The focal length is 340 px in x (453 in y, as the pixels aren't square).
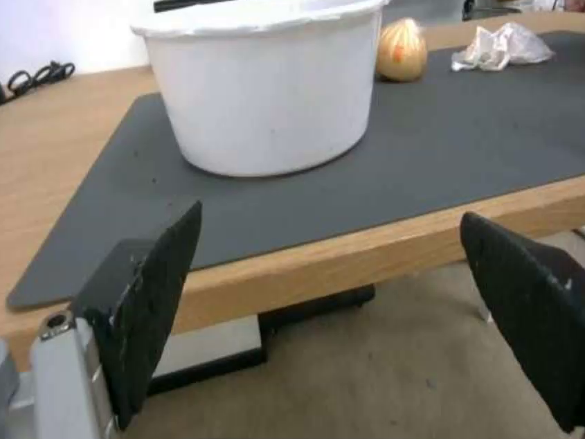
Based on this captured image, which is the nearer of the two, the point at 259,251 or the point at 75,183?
the point at 259,251

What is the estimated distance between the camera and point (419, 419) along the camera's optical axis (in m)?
0.962

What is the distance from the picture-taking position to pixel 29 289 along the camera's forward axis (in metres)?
0.217

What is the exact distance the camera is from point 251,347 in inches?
45.25

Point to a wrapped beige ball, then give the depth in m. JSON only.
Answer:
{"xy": [401, 49], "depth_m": 0.448}

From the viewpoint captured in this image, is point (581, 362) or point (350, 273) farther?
point (350, 273)

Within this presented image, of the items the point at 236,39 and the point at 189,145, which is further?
the point at 189,145

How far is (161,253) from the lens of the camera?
4.07 inches

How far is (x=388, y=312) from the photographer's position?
1.259 meters

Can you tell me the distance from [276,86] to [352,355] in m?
0.998

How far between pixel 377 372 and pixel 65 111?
0.966m

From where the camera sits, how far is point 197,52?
9.49 inches

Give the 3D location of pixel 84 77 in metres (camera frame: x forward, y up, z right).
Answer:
(0.702, 0.217, -0.423)

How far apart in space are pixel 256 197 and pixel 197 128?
6.4 cm

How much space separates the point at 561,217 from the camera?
23.1 centimetres

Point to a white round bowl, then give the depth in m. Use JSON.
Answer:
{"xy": [266, 83], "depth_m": 0.251}

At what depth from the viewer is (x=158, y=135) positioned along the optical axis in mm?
396

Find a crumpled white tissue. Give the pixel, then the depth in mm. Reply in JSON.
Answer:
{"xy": [501, 46], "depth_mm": 466}

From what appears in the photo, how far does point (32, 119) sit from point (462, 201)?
1.896 feet

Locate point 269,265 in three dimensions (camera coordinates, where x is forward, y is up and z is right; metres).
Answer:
(0.214, -0.022, -0.014)
